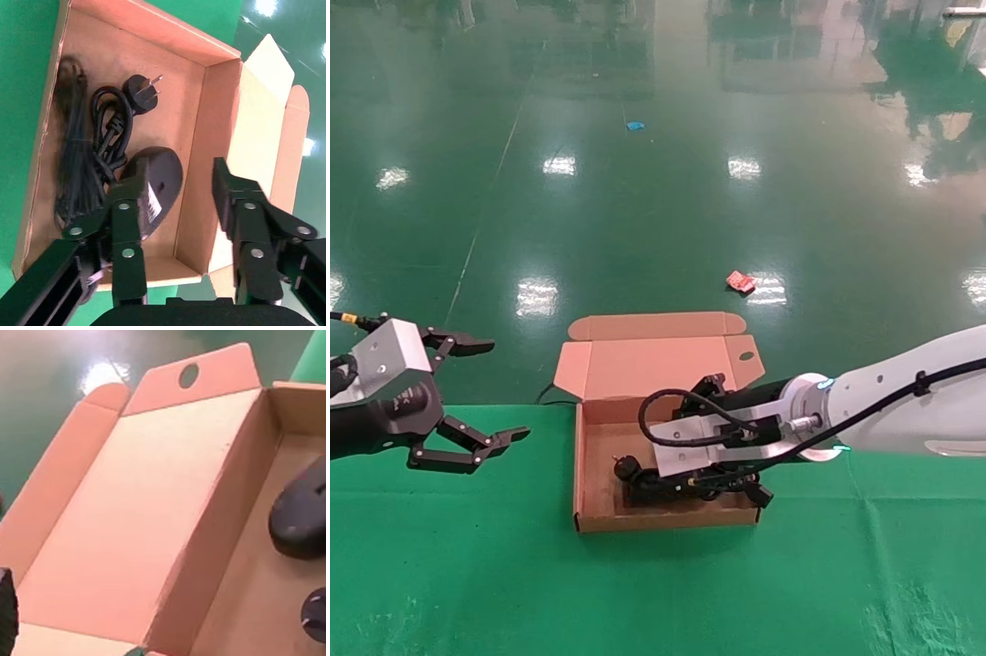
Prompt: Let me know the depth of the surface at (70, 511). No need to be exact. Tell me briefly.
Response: Roughly 21 inches.

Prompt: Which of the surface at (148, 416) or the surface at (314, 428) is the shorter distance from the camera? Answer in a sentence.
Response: The surface at (314, 428) is closest.

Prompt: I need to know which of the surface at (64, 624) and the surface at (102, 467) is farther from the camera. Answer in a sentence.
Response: The surface at (102, 467) is more distant.

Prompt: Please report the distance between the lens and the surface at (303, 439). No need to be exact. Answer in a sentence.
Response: I'd say 20 inches.

